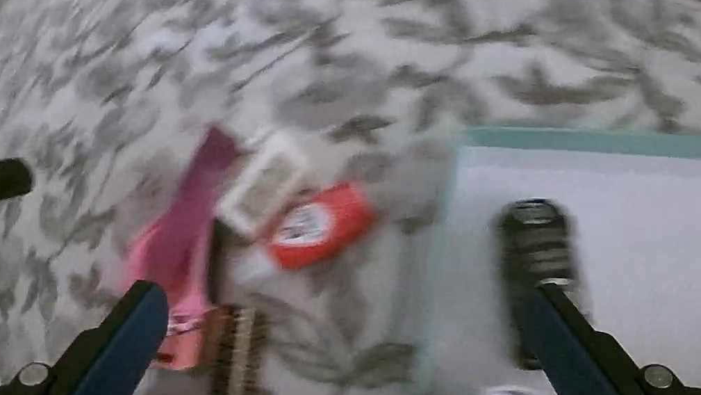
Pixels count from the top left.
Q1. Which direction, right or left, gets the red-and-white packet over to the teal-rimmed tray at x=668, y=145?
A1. right

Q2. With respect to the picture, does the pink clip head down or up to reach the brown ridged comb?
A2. down

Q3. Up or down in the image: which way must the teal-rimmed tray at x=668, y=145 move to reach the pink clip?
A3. down

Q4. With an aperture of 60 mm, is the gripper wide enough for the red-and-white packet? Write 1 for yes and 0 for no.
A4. 1

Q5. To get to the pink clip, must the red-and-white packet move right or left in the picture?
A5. left

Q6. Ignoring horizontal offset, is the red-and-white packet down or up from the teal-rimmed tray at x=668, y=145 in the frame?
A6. down

